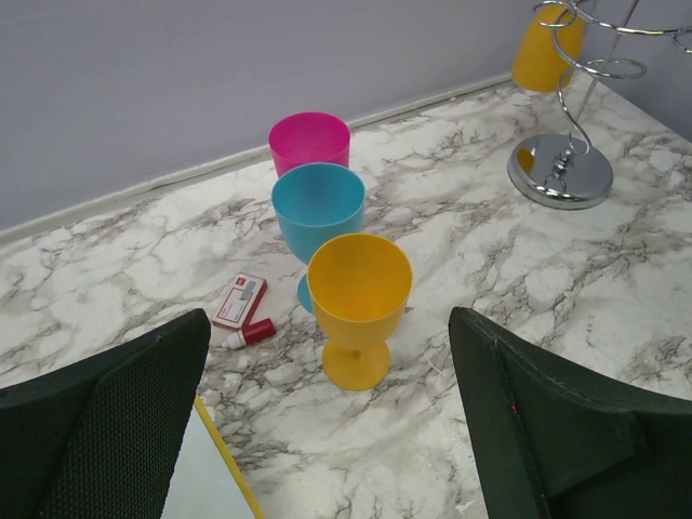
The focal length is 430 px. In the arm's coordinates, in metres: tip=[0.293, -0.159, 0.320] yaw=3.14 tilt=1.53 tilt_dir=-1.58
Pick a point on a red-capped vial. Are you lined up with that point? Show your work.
Red-capped vial: pixel (261, 330)
Spot straight below the gripper: (346, 487)
Error right in the picture ≈ -0.092 m
Error up in the picture ≈ 0.155 m
Picture right, in the arm's axes = (cos(yaw), sin(yaw)) = (cos(3.14), sin(3.14)) = (-1.000, 0.002)
Picture up, in the arm's axes = (-sin(yaw), cos(yaw)) = (-0.002, -1.000)
Move = error right · picture right + error up · picture up = -0.092 · (-1.000, 0.002) + 0.155 · (-0.002, -1.000) = (0.092, -0.155) m
Target = tip + move = (0.293, -0.159) + (0.092, -0.155) = (0.385, -0.314) m
Length of the move = √(0.092² + (-0.155)²) = 0.180 m
Lined up (within 0.02 m)? 0.180 ≥ 0.02, so no
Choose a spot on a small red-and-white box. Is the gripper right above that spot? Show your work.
Small red-and-white box: pixel (234, 314)
Spot straight below the gripper: (346, 487)
Error right in the picture ≈ -0.125 m
Error up in the picture ≈ 0.177 m
Picture right, in the arm's axes = (cos(yaw), sin(yaw)) = (cos(3.14), sin(3.14)) = (-1.000, 0.002)
Picture up, in the arm's axes = (-sin(yaw), cos(yaw)) = (-0.002, -1.000)
Move = error right · picture right + error up · picture up = -0.125 · (-1.000, 0.002) + 0.177 · (-0.002, -1.000) = (0.125, -0.177) m
Target = tip + move = (0.293, -0.159) + (0.125, -0.177) = (0.418, -0.336) m
Length of the move = √(0.125² + (-0.177)²) = 0.217 m
Lined up (within 0.02 m)? 0.217 ≥ 0.02, so no
